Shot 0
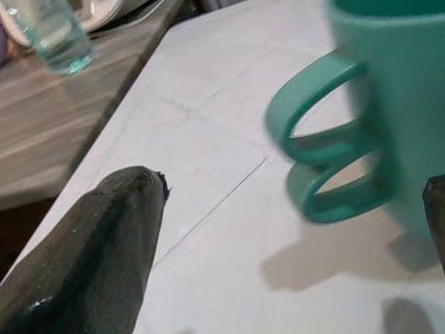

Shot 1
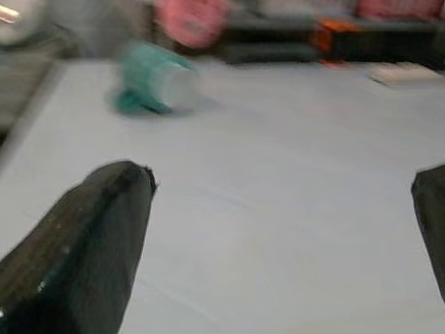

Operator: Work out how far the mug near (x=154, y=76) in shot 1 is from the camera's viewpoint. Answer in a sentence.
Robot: The camera is separated from the mug near (x=154, y=76) in shot 1 by 48.8 centimetres.
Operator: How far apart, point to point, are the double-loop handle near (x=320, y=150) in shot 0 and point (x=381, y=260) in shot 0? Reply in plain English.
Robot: Straight-line distance, the double-loop handle near (x=320, y=150) in shot 0 to point (x=381, y=260) in shot 0: 6.3 centimetres.
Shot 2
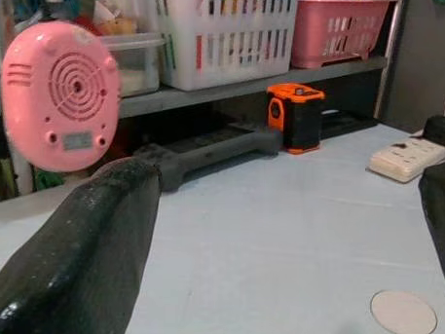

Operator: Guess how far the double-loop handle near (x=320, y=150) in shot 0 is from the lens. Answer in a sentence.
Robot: The estimated depth of the double-loop handle near (x=320, y=150) in shot 0 from the camera is 11.7 centimetres.
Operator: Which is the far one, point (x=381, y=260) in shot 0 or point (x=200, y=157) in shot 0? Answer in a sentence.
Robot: Of point (x=381, y=260) in shot 0 and point (x=200, y=157) in shot 0, the one farther from the camera is point (x=200, y=157) in shot 0.
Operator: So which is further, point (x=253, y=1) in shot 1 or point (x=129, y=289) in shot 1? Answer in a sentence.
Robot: Comparing how far point (x=253, y=1) in shot 1 and point (x=129, y=289) in shot 1 are from the camera, the farther is point (x=253, y=1) in shot 1.
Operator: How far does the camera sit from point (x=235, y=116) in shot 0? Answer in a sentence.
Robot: The range from the camera to point (x=235, y=116) in shot 0 is 29.0 centimetres.
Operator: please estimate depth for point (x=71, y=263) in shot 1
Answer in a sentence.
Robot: The distance from the camera to point (x=71, y=263) in shot 1 is 6.3 centimetres.
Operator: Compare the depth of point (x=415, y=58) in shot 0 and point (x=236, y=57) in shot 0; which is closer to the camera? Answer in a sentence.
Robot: Of point (x=236, y=57) in shot 0 and point (x=415, y=58) in shot 0, the one nearer the lens is point (x=415, y=58) in shot 0.
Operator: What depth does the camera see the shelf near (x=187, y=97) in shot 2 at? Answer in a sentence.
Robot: The distance from the camera to the shelf near (x=187, y=97) in shot 2 is 56.4 centimetres.
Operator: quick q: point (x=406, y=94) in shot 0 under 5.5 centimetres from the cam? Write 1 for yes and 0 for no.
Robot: 0
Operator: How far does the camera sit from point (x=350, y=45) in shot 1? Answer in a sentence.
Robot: Along the camera's viewing axis, point (x=350, y=45) in shot 1 is 79.1 centimetres out.
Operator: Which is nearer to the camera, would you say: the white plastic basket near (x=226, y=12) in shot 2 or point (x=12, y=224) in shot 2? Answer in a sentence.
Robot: Of point (x=12, y=224) in shot 2 and the white plastic basket near (x=226, y=12) in shot 2, the one nearer the lens is point (x=12, y=224) in shot 2.
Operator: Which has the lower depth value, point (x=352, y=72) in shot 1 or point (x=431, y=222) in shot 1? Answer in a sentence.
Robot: Of point (x=352, y=72) in shot 1 and point (x=431, y=222) in shot 1, the one in front from the camera's view is point (x=431, y=222) in shot 1.
